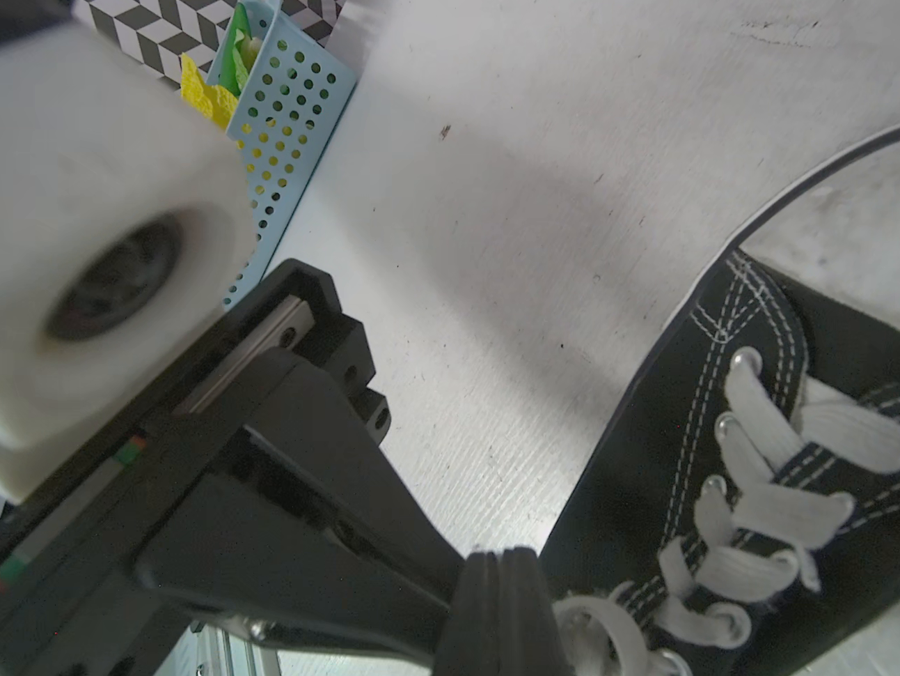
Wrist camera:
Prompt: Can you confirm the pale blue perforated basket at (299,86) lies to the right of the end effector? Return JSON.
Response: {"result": false}

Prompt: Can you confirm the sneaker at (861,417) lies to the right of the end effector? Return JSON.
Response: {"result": true}

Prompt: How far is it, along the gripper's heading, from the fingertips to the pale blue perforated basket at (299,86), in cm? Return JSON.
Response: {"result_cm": 36.5}

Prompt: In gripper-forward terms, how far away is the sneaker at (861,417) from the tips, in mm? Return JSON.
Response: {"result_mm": 19}

